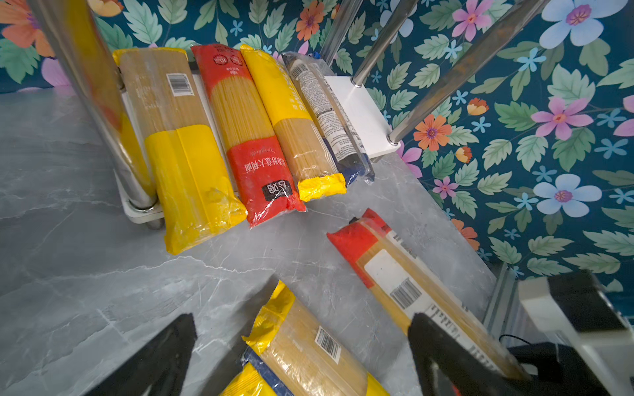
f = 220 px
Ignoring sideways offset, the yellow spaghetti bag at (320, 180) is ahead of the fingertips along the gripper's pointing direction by 23 centimeters.
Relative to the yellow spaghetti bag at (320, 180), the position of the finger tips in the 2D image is lower.
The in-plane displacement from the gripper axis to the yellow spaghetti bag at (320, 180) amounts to 2 centimeters to the right and 3 centimeters down.
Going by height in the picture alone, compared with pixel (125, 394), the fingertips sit higher.
